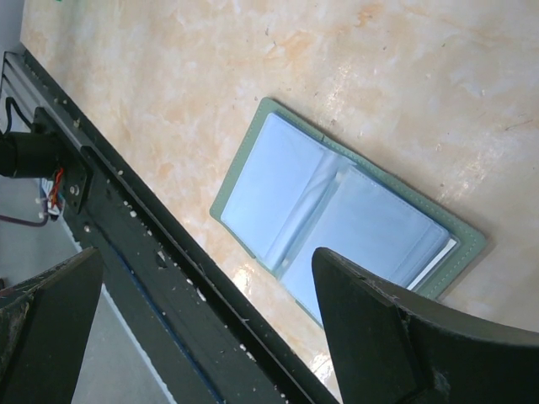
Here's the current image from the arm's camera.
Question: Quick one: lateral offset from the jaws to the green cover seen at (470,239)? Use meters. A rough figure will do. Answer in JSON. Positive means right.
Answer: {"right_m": 0.13}

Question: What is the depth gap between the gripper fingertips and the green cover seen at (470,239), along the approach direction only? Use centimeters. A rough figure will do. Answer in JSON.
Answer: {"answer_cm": 2}

